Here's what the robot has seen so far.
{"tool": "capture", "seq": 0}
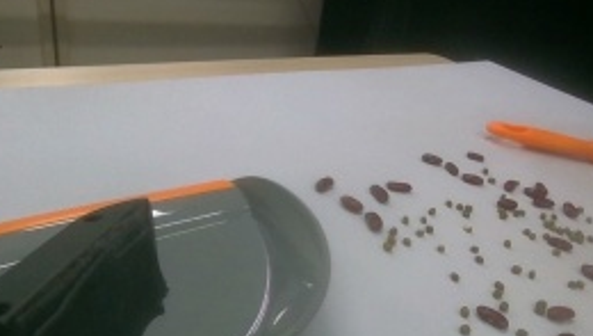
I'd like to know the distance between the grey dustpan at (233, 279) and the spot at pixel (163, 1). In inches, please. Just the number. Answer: 57.9
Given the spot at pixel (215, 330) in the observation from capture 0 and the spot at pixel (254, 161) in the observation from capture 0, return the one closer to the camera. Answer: spot at pixel (215, 330) in the observation from capture 0
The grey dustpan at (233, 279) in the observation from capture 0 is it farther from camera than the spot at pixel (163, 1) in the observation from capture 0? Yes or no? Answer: No
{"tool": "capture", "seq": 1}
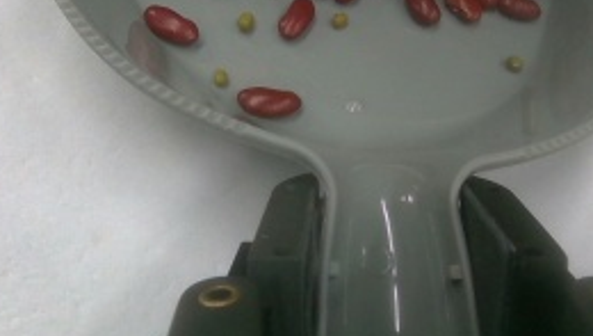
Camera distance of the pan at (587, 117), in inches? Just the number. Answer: 4.2
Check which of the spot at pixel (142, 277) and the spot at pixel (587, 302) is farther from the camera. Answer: spot at pixel (142, 277)
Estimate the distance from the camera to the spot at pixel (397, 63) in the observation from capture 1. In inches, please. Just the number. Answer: 5.9
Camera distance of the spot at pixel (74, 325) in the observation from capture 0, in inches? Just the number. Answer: 2.6
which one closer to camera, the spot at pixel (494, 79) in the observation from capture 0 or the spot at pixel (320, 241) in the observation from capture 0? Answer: spot at pixel (320, 241) in the observation from capture 0
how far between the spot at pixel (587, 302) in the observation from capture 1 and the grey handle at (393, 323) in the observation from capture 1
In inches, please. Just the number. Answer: 1.1
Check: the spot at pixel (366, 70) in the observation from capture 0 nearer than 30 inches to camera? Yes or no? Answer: Yes
